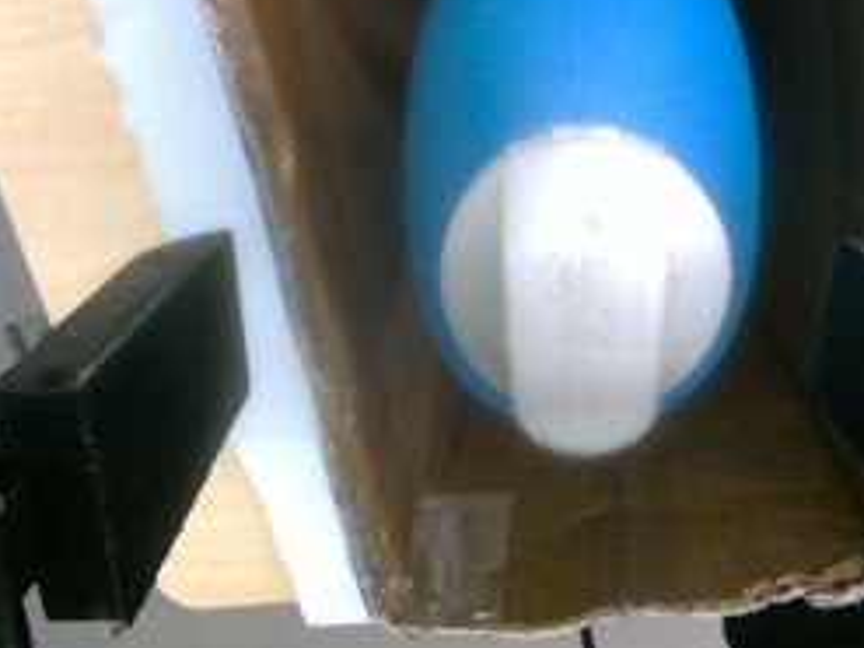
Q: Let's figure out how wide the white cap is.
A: Maybe 1.2 in.
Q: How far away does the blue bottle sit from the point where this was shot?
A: I'd estimate 3.2 in.
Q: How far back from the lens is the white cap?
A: Its depth is about 3.1 in.
